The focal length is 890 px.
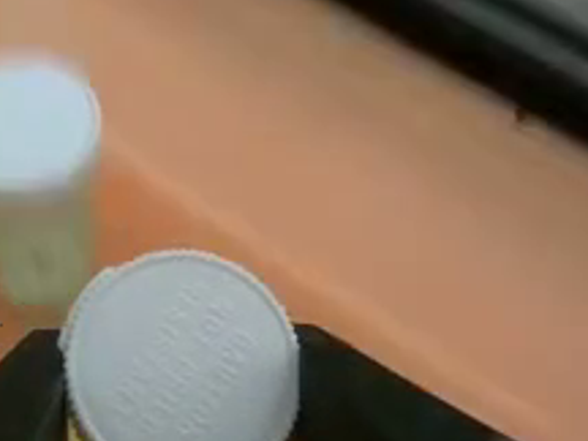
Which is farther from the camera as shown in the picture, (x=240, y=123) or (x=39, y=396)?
(x=240, y=123)

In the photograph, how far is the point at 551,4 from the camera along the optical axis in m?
0.25

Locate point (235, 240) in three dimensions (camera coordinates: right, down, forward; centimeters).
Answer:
(-1.4, 0.5, 20.7)

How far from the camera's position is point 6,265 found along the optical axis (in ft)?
0.59

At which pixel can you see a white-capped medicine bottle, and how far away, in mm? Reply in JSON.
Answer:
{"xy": [178, 371], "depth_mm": 102}

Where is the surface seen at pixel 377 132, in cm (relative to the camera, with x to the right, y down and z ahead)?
(1.9, -2.2, 22.9)

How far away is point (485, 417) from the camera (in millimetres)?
196

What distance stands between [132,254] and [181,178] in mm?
23

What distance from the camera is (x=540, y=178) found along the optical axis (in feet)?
0.75

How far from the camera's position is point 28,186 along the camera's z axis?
149 millimetres

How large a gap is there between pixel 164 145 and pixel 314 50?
2.04 inches

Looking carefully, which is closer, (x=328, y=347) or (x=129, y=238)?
(x=328, y=347)

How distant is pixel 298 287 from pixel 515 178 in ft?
0.20

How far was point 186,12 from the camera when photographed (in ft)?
0.79

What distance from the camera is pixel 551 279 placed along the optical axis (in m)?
0.21

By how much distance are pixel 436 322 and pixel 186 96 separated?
0.08 meters

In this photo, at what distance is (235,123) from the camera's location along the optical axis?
0.22 meters

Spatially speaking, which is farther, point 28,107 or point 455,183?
point 455,183
